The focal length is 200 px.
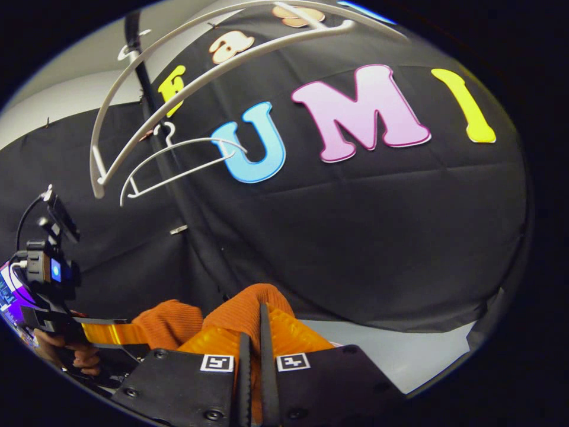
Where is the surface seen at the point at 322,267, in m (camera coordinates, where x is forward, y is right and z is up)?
(0.685, 0.150, -0.229)

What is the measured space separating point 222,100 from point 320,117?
1.400 ft

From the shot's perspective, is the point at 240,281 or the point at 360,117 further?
the point at 240,281

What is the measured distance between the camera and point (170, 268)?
2.954 ft

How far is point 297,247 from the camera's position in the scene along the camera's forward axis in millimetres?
702

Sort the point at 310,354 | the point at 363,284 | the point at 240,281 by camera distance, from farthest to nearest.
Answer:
the point at 240,281 > the point at 363,284 > the point at 310,354

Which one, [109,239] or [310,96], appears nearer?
[310,96]

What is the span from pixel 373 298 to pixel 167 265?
1067mm

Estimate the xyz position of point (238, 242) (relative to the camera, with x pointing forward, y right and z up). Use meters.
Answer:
(0.883, -0.221, -0.159)

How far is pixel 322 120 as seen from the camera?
1.612ft

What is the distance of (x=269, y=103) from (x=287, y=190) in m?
0.352

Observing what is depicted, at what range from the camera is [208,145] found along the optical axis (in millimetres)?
750

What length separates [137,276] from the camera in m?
0.733

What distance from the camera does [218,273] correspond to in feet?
3.364

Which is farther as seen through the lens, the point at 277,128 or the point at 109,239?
the point at 109,239

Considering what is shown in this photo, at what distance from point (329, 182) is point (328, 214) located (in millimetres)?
114

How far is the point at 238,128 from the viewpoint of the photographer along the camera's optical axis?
0.624 meters

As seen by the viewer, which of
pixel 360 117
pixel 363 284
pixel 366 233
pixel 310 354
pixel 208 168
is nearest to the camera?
pixel 310 354

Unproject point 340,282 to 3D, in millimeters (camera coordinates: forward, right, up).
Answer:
(674, 230, -301)

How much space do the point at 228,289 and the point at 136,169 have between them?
0.966 meters

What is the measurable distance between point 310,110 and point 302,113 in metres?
0.031

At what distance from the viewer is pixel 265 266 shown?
0.857 m

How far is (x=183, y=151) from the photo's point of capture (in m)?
0.838
